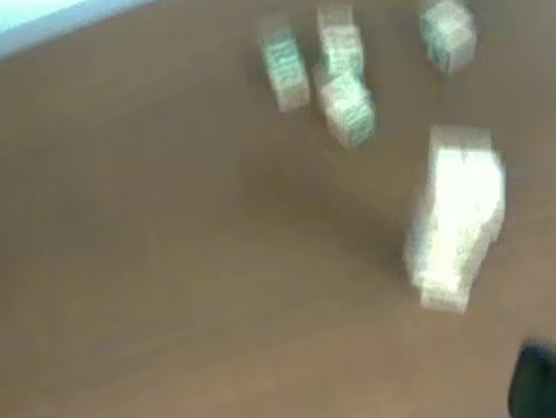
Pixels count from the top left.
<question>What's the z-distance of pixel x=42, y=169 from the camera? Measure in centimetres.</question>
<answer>Roughly 55.2 centimetres</answer>
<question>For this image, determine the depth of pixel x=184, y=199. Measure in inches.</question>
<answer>Roughly 20.4 inches</answer>
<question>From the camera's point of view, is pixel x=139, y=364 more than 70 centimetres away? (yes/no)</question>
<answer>No</answer>
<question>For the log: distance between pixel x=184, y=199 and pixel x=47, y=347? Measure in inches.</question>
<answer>Roughly 6.4 inches</answer>
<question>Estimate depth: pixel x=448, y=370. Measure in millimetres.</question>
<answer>Roughly 433 millimetres</answer>
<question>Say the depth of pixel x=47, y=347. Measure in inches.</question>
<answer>Roughly 18.7 inches</answer>
